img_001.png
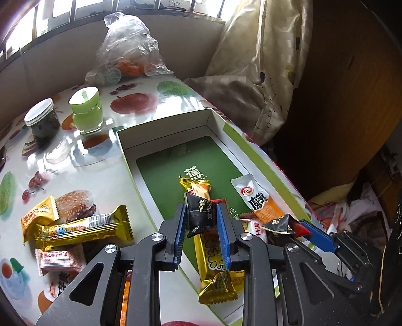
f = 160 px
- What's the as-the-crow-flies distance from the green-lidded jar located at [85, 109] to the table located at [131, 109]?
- ~0.097 m
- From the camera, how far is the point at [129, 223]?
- ~0.134 m
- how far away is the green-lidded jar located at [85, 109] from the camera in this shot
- ~0.169 m
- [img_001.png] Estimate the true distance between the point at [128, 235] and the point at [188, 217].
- ~0.070 m
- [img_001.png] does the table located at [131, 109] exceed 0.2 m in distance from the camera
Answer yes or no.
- yes
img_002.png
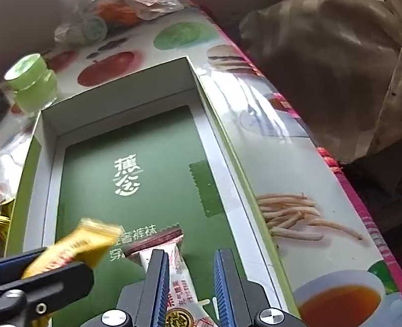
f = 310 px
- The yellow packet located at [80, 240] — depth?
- ~0.151 m
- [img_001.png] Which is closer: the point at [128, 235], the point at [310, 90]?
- the point at [128, 235]
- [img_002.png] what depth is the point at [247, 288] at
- ~0.092 m
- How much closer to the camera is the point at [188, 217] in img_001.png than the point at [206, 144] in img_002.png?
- 0.114 m
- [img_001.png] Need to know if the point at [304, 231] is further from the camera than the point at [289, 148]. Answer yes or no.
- no
